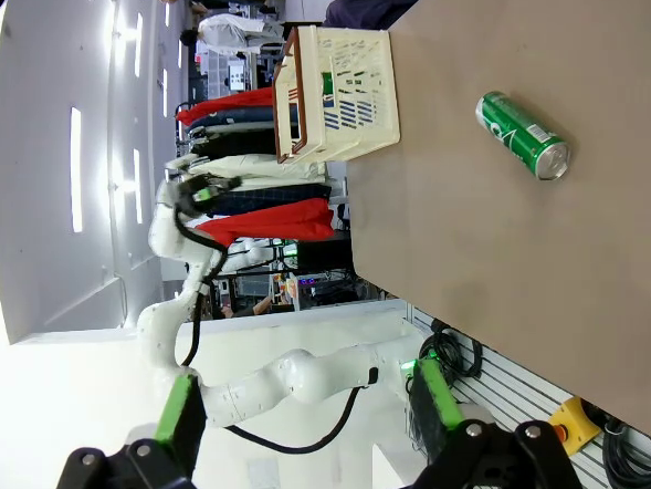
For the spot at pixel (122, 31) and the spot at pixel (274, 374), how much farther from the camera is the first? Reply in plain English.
Something like 2.99m.
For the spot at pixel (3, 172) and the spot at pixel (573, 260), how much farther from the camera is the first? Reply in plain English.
Something like 1.38m.
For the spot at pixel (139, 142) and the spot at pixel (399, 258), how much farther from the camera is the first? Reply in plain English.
Something like 4.26m.
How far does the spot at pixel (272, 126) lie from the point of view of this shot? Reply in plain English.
2.16m from the camera.
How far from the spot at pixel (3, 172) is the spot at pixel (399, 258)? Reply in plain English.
The distance is about 2.28m.
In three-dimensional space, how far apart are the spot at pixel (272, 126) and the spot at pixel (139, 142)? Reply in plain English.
Somewhere around 3.86m.
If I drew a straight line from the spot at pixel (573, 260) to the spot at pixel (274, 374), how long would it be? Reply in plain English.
0.77m
